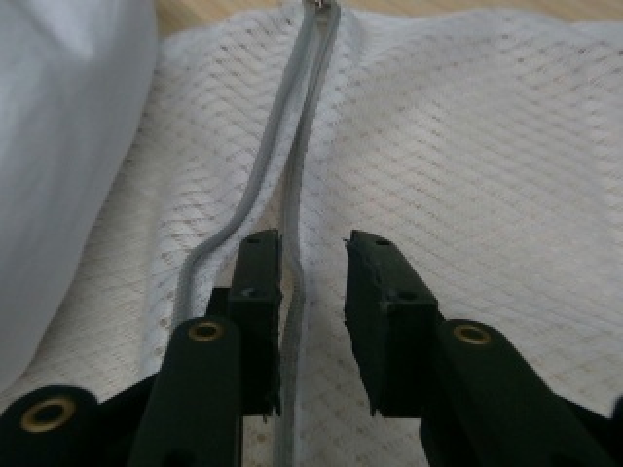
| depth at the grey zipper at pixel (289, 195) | 15.4 cm |
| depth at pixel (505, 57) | 18.5 cm |
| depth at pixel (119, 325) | 12.5 cm |
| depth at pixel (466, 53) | 18.3 cm |
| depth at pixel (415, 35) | 18.3 cm |
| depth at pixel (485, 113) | 17.7 cm |
